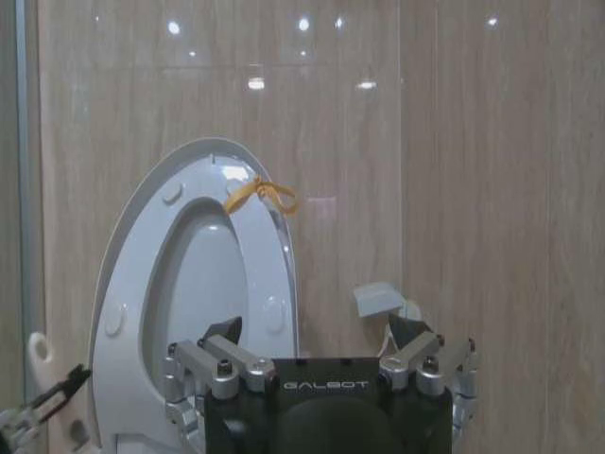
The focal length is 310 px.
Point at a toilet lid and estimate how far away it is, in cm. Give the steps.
Location: (187, 267)
Endpoints: (96, 295), (295, 295)
Size in pixels = 295 - 96 = 199 px
Real size: about 38.4 cm
Depth = focal length * real size / size in pixels = 310 * 38.4 / 199 = 59.8 cm
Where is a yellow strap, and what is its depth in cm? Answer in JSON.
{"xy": [269, 189], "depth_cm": 61.3}
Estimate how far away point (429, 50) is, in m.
0.686
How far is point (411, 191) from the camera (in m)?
0.810
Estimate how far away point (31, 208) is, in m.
0.867
